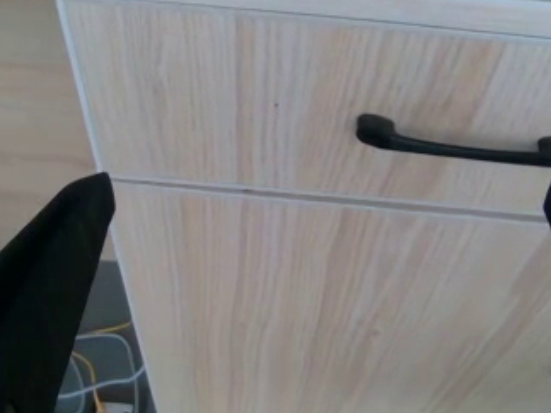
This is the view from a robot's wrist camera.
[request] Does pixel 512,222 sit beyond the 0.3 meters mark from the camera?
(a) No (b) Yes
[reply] b
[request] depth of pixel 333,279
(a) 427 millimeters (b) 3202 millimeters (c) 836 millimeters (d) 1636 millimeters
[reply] a
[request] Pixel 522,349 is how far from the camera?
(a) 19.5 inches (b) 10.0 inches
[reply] a
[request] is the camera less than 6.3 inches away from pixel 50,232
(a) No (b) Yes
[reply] b
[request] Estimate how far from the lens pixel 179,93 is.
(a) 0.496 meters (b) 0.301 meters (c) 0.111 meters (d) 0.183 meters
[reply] b
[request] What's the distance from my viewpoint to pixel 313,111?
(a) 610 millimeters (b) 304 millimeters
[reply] b
